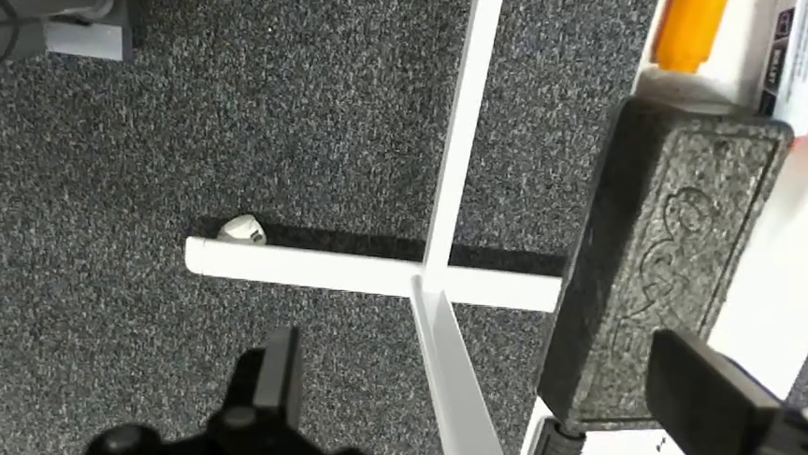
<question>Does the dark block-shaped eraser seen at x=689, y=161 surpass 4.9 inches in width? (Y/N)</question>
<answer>N</answer>
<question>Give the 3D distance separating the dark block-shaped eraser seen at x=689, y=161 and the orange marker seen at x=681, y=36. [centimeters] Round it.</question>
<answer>4 centimeters</answer>
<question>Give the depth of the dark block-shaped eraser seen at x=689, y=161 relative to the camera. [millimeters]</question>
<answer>209 millimeters</answer>
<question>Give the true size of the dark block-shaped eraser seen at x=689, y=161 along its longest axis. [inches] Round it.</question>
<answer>5 inches</answer>
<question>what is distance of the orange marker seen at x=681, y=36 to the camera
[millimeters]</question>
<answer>214 millimeters</answer>
